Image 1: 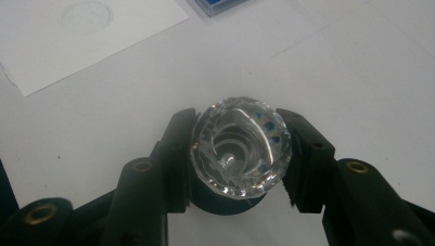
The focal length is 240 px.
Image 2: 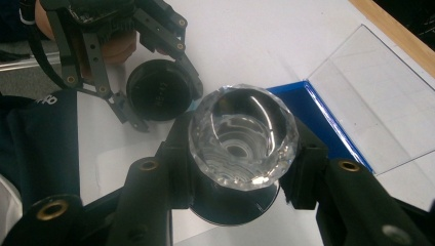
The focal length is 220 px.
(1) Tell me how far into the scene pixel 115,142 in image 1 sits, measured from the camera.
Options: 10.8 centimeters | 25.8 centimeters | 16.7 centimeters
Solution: 16.7 centimeters
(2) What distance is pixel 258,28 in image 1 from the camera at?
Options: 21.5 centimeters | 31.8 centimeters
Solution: 21.5 centimeters
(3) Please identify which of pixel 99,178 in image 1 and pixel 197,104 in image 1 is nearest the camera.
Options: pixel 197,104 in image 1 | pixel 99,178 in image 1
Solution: pixel 99,178 in image 1
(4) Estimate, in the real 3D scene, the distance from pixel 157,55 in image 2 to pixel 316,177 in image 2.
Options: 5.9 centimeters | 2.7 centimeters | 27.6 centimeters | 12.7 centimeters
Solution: 27.6 centimeters
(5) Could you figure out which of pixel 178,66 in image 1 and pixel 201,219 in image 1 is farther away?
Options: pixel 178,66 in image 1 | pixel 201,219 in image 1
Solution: pixel 178,66 in image 1
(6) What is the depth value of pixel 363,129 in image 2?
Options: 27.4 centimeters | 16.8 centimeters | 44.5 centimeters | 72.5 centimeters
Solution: 27.4 centimeters
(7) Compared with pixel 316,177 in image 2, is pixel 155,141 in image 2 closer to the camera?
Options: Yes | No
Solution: No
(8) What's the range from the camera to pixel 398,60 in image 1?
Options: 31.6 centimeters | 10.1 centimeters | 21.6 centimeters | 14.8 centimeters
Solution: 21.6 centimeters
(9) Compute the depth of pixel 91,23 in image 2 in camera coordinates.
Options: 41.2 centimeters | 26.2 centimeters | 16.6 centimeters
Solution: 16.6 centimeters
